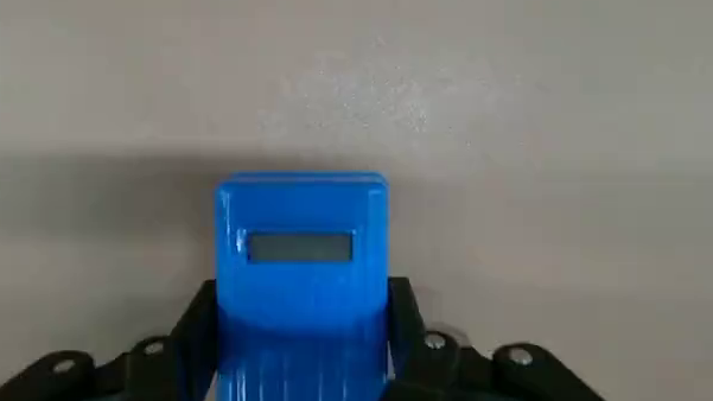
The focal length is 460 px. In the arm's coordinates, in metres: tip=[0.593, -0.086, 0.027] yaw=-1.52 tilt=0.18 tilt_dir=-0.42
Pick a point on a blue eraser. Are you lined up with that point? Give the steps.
Blue eraser: at (303, 263)
Spot straight below the gripper: (309, 294)
Error right in the picture: about -0.002 m
Error up in the picture: about 0.016 m
Picture right, in the arm's axes = (cos(yaw), sin(yaw)) = (cos(-1.52), sin(-1.52)) = (0.051, -0.999)
Picture up, in the arm's axes = (-sin(yaw), cos(yaw)) = (0.999, 0.051)
Move = error right * picture right + error up * picture up = -0.002 * (0.051, -0.999) + 0.016 * (0.999, 0.051) = (0.016, 0.003) m
Target = tip + move = (0.593, -0.086) + (0.016, 0.003) = (0.609, -0.083) m
Distance to move = sqrt(0.016^2 + 0.003^2) = 0.016 m
Lined up (within 0.02 m)? 0.016 < 0.02, so yes
